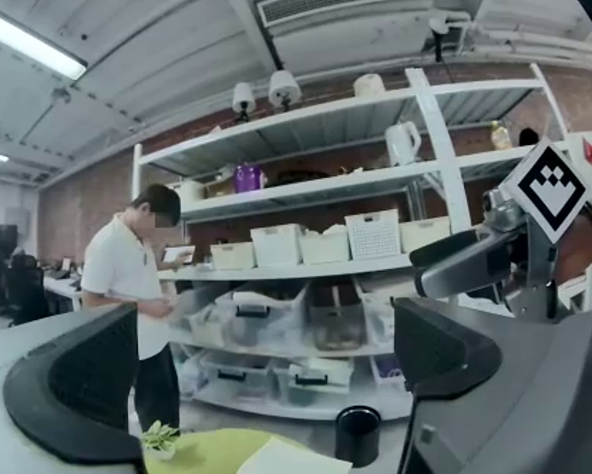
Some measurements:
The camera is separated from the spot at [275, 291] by 5.0 feet.
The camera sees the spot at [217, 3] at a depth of 3.1 feet.
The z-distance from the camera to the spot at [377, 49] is 4.3 feet.
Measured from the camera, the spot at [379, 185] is 4.1 feet away.
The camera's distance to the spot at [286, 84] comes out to 3.7 feet.
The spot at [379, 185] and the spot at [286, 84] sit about 2.8 feet from each other.
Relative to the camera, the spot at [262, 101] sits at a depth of 5.9 feet.
